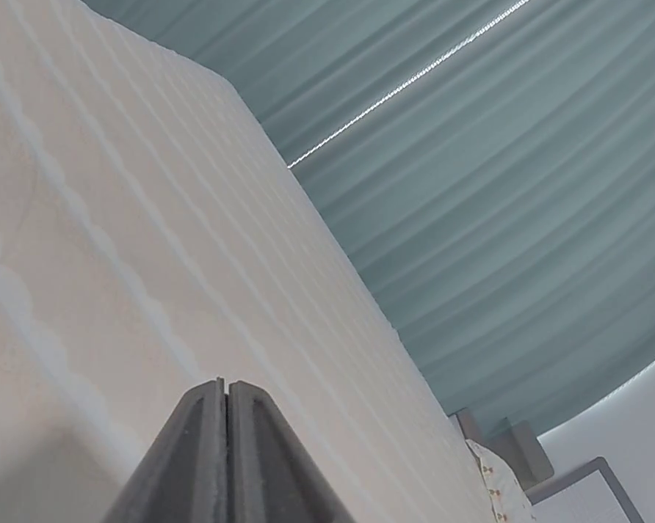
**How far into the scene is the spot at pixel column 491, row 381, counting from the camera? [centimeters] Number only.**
169.1

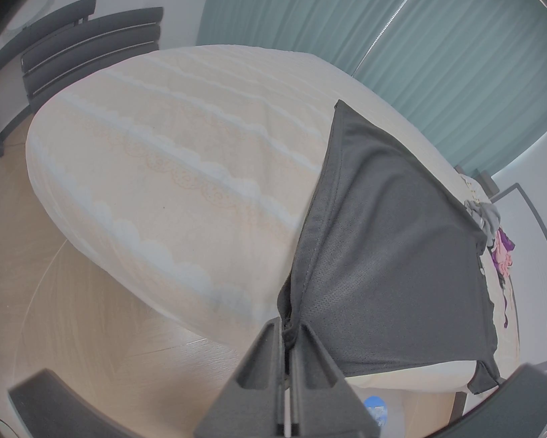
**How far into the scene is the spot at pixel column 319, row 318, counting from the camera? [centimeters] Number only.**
11.5

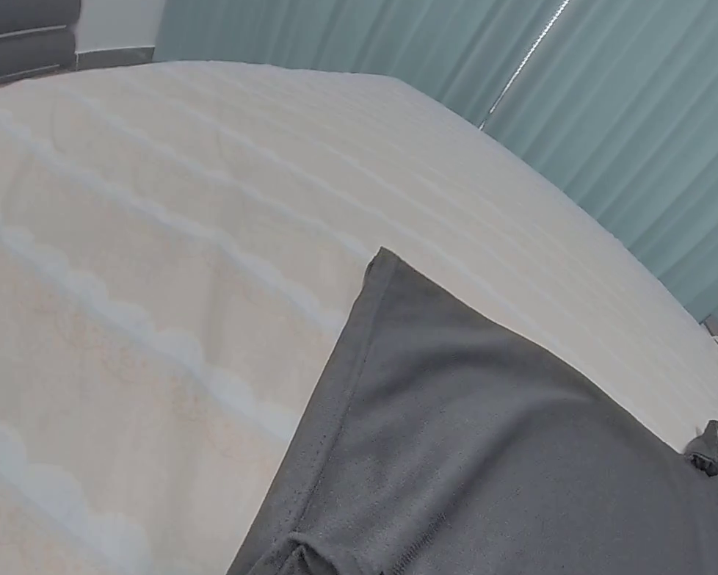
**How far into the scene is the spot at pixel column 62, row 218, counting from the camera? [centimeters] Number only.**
18.2

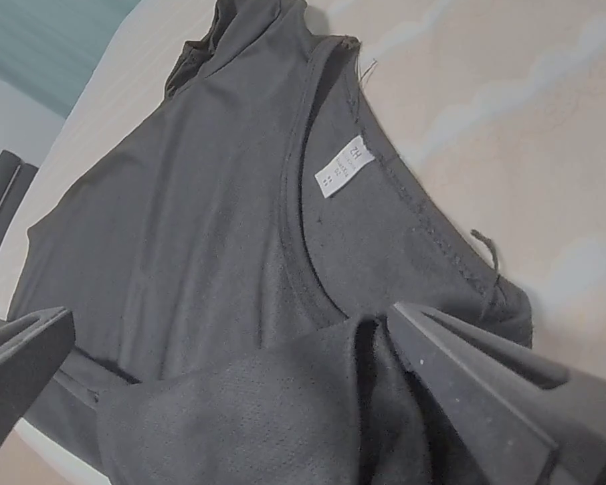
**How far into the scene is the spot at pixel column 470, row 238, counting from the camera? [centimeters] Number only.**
13.0

